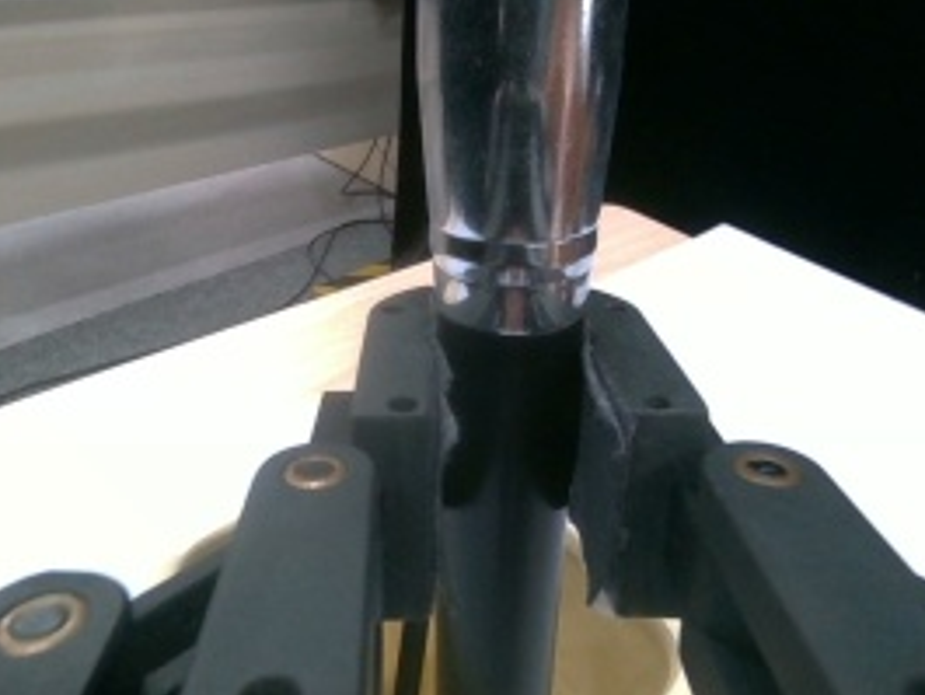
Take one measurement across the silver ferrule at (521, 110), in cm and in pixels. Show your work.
Real span ≈ 2.0 cm
Endpoints: (424, 110), (612, 110)
Span in pixels = 612 − 424 = 188 px
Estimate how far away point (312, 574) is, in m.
0.06
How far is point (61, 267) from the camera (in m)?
1.62
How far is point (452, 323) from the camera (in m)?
0.09
